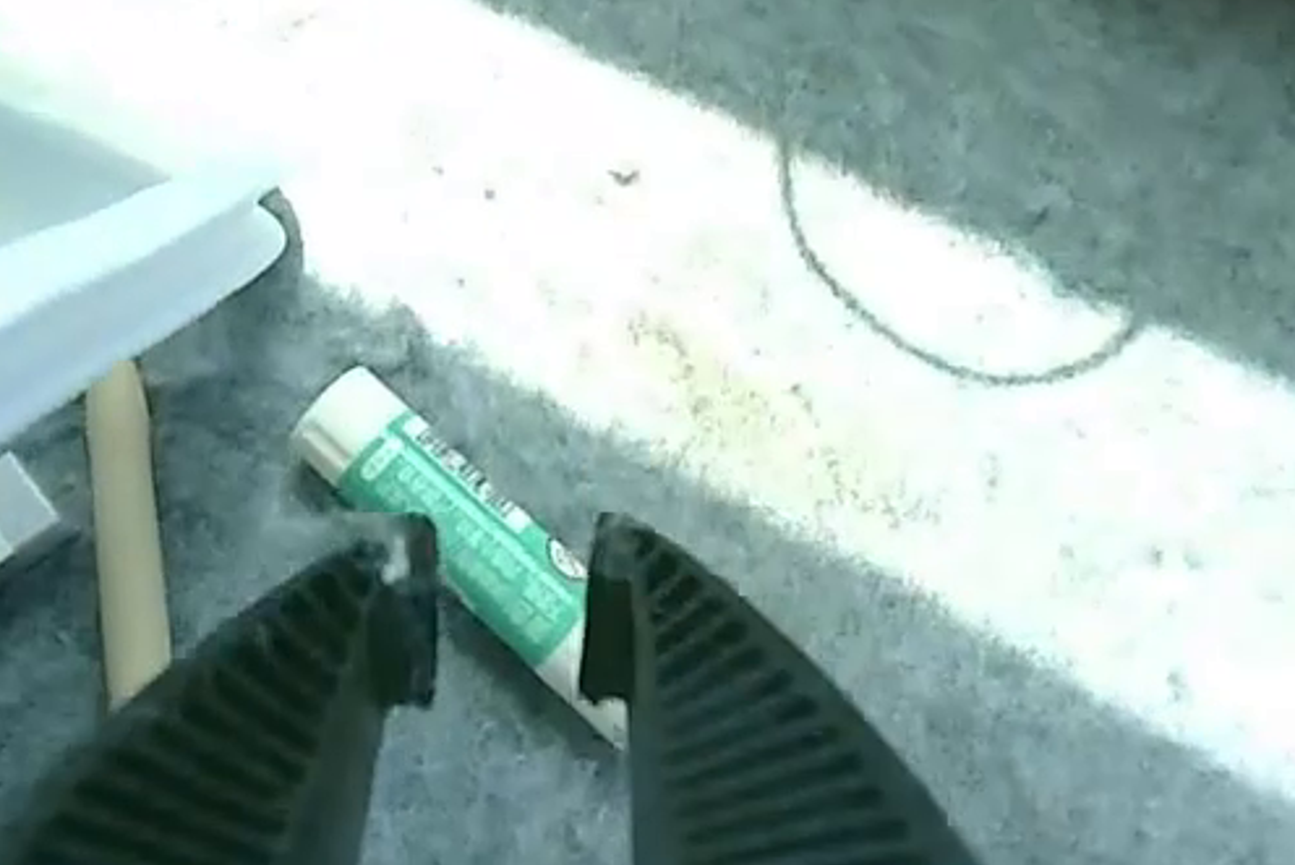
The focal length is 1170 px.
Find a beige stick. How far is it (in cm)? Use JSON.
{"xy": [118, 427], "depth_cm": 21.0}
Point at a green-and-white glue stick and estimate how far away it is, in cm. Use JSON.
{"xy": [364, 440], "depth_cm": 20.4}
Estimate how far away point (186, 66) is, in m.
0.24
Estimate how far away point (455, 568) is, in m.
0.20
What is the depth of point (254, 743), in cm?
9.3
